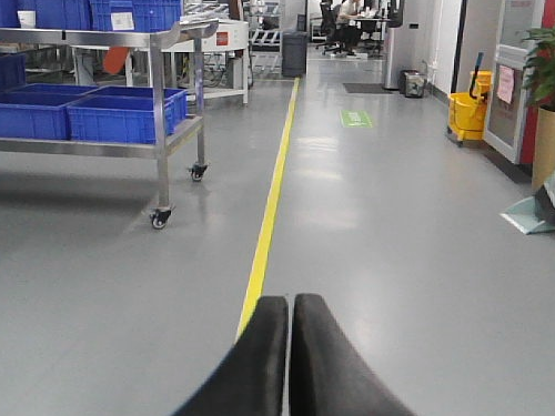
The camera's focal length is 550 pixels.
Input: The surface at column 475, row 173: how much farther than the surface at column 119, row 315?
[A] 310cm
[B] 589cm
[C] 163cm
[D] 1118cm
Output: [C]
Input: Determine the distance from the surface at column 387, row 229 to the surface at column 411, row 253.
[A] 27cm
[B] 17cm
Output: [A]
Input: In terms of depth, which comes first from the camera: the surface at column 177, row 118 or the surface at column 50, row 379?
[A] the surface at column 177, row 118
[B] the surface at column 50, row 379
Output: [B]
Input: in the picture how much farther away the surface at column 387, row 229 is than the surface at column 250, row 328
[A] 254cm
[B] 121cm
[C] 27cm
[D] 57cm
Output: [A]
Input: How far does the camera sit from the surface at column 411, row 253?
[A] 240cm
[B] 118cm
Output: [A]
